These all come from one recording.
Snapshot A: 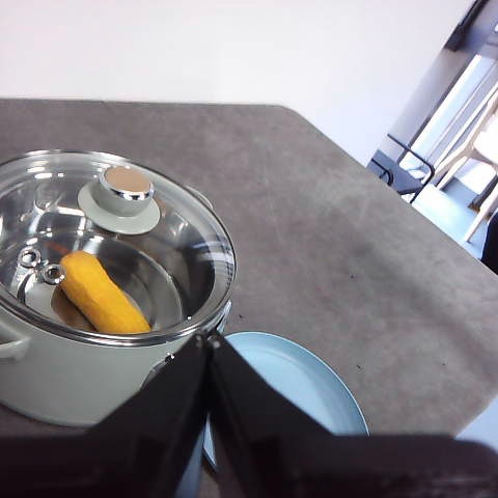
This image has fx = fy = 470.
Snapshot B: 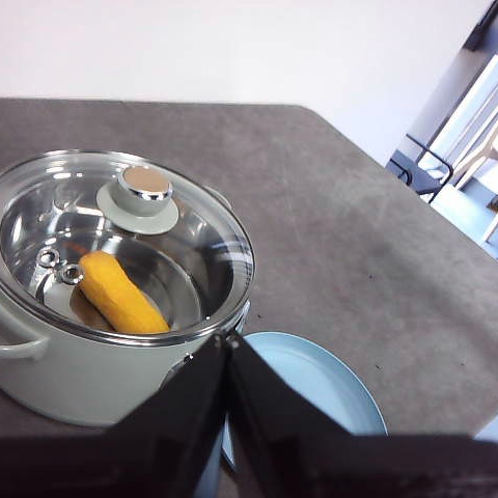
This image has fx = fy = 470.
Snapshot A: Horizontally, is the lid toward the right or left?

left

